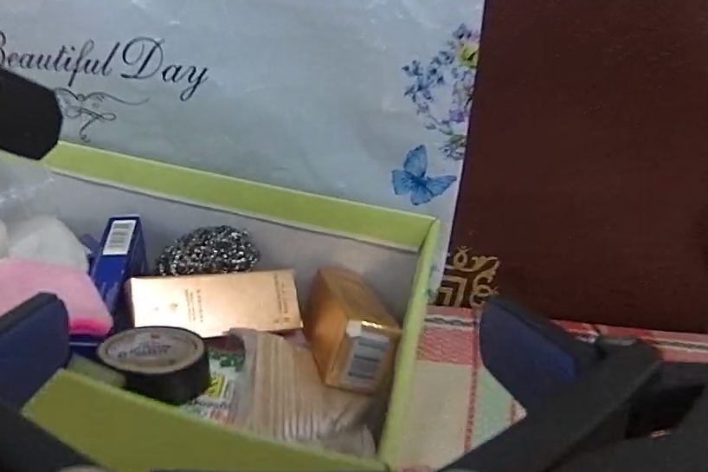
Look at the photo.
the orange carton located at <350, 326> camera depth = 25.0 cm.
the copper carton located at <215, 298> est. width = 2.9 cm.
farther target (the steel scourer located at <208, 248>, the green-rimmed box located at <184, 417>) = The steel scourer.
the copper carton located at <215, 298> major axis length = 7.9 cm.
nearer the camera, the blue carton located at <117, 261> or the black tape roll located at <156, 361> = The black tape roll.
